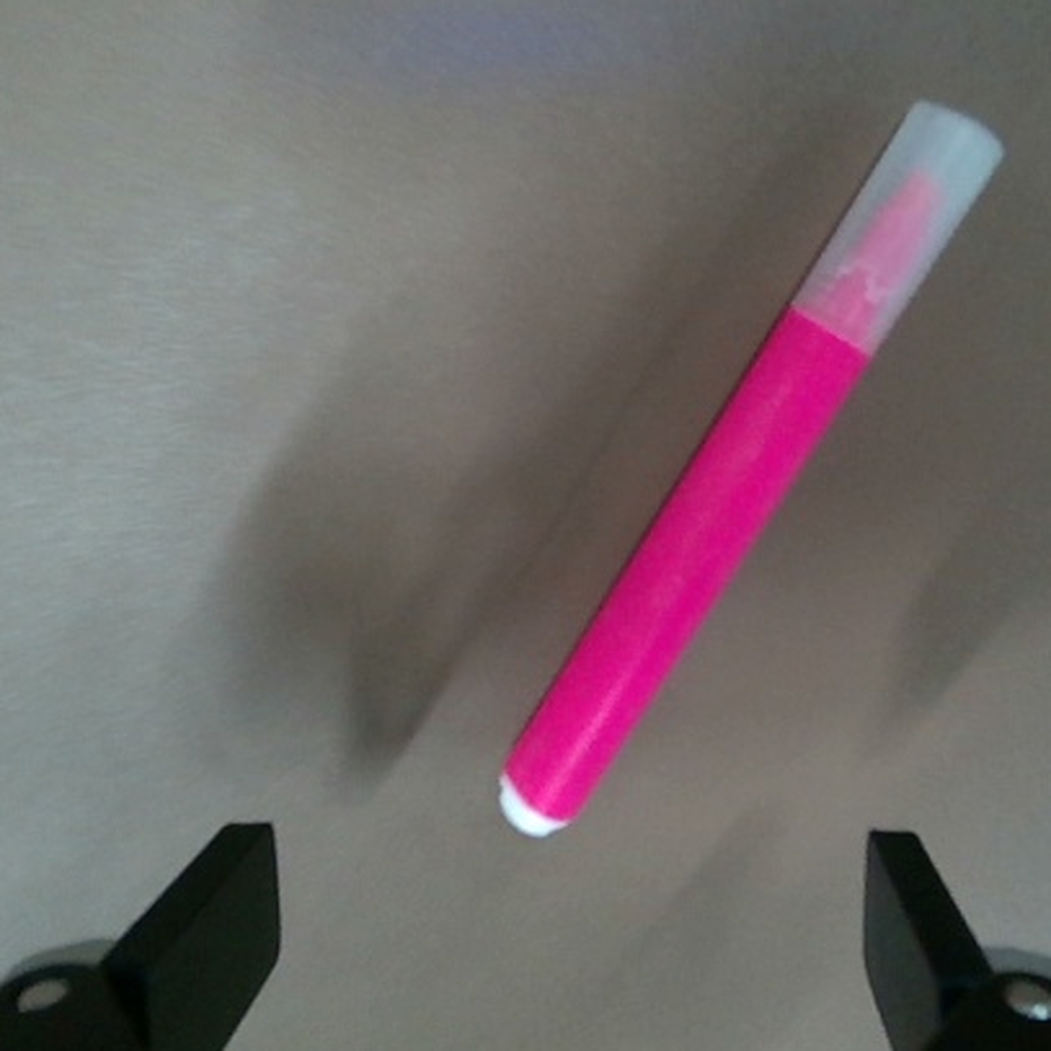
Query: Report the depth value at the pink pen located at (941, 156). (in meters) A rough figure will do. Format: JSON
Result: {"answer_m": 0.15}
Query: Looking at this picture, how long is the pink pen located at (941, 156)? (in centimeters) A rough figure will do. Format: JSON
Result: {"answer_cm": 13}
